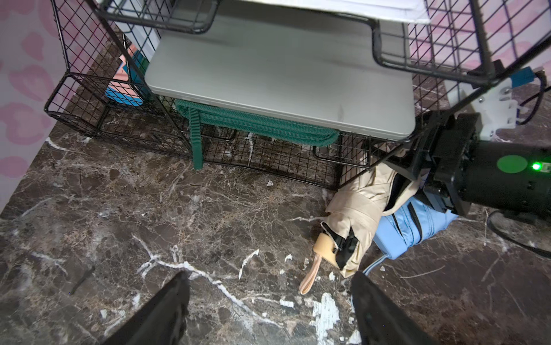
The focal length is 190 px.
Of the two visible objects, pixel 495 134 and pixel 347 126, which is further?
pixel 495 134

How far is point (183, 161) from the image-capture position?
306 mm

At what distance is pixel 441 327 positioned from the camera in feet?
0.802

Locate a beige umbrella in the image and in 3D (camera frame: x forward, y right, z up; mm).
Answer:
(360, 203), at (231, 110, -35)

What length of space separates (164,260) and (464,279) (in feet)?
1.341

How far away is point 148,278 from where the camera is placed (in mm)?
256

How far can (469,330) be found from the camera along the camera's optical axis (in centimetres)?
24.4

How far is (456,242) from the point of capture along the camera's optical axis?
0.907 ft

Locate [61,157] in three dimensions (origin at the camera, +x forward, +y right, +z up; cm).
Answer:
(30.5, -32.9, 2.2)

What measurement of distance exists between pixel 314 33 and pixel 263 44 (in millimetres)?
45

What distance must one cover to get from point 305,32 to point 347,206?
17.6 centimetres

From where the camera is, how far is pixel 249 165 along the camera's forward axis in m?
0.305

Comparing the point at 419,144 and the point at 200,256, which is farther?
the point at 200,256

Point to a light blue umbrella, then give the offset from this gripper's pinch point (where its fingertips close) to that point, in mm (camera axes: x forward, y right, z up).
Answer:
[412, 227], offset (154, 185, -17)

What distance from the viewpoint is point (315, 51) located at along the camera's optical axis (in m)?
0.162

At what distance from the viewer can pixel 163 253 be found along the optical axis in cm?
26.5

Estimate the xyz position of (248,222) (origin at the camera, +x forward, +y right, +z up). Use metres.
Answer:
(0.279, -0.031, -0.068)

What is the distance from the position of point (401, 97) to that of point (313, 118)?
0.073 m
